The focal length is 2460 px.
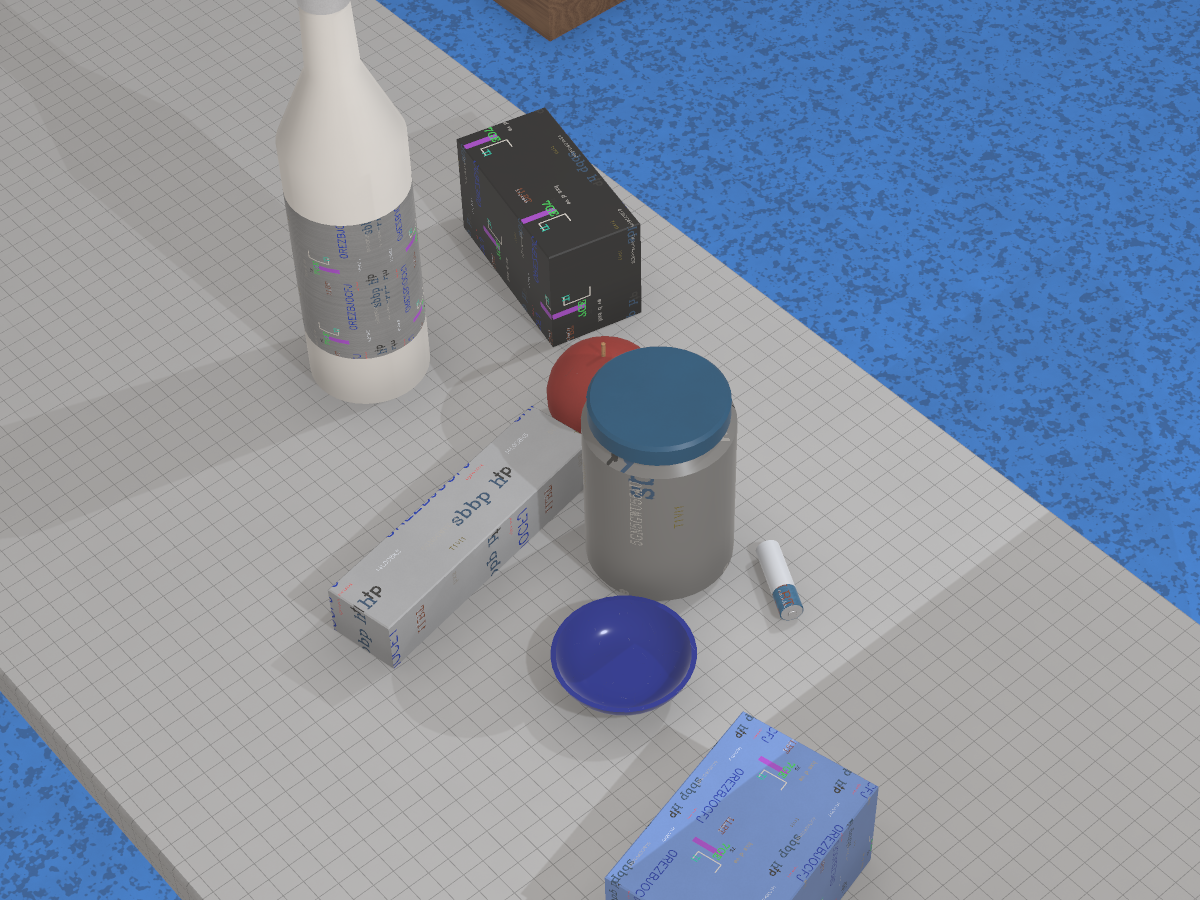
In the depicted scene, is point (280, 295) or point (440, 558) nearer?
point (440, 558)

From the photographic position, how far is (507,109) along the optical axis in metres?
1.719

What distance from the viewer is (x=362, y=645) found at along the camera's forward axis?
1400mm

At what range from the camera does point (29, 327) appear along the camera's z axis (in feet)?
5.195

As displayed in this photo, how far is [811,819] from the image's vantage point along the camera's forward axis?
123.7cm

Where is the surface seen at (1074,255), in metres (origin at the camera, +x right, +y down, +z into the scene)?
(0.557, -0.228, 2.889)

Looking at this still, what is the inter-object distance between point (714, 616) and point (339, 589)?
8.47 inches

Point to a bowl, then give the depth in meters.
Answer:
(623, 655), 1.391 meters

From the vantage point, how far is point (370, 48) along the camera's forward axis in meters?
1.768

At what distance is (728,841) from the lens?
1229mm

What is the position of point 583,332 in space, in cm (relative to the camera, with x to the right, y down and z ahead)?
(-1.0, -7.5, 156.5)

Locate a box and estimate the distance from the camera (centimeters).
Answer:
[459,537], 140.8 centimeters

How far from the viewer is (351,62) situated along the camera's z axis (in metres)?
1.368

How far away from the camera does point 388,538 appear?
1.409m

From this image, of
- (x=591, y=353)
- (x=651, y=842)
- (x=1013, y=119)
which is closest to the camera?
(x=651, y=842)

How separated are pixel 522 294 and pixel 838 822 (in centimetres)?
47.7

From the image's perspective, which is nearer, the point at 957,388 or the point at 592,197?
the point at 592,197

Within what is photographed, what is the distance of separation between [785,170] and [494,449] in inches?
63.38

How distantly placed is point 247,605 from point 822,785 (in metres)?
0.371
